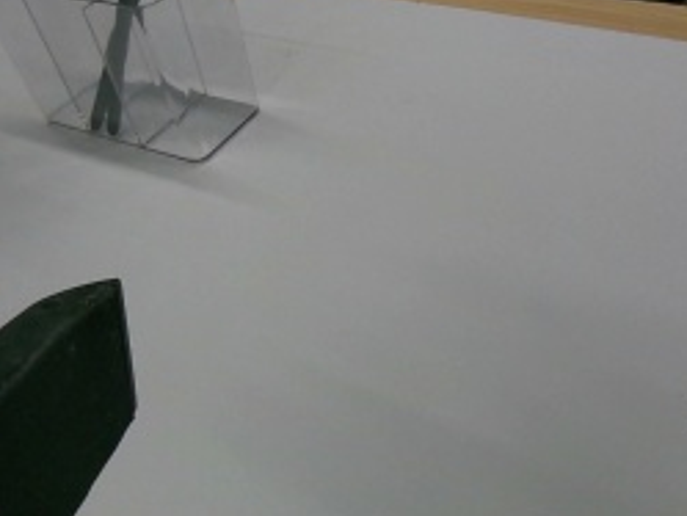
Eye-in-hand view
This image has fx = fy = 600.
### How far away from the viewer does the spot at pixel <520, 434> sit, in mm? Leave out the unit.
196

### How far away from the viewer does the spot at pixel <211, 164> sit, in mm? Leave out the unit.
321

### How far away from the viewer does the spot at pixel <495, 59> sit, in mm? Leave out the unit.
363

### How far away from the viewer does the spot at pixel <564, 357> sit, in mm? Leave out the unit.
214

